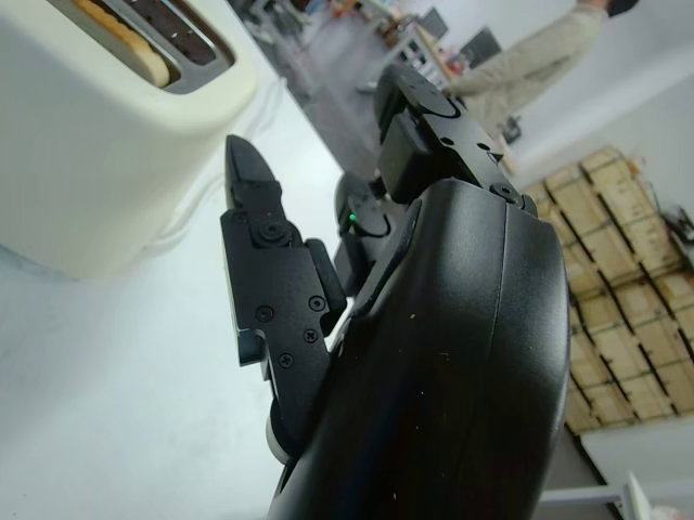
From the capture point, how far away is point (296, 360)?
6.8 cm

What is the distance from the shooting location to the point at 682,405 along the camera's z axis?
75.46 inches

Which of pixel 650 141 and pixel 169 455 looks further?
pixel 650 141

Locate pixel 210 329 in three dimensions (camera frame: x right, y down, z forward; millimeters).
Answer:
(-101, 59, 259)

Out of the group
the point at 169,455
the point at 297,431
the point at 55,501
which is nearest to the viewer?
the point at 297,431

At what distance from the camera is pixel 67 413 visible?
17.8 cm

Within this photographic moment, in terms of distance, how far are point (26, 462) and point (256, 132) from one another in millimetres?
374

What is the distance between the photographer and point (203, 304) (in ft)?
0.86

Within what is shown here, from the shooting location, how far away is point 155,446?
7.94 inches

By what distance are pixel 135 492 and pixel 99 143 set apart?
19.1cm

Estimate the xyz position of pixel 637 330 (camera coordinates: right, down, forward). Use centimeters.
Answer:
(186.8, 47.0, 200.9)

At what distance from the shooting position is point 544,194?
2240 mm

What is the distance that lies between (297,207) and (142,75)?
29.3 centimetres

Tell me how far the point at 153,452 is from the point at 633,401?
288.7 cm

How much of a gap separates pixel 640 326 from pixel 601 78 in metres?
1.78

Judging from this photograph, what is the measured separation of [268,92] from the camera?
1.551 feet

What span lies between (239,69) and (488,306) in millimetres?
180

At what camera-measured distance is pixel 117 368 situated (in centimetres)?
20.4

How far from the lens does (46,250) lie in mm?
177

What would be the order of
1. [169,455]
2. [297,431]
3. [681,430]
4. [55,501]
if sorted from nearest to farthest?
1. [297,431]
2. [55,501]
3. [169,455]
4. [681,430]

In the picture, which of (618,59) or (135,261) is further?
(618,59)

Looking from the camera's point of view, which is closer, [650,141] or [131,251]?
[131,251]

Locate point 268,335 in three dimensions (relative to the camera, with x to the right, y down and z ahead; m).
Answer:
(-0.015, 0.017, 0.070)
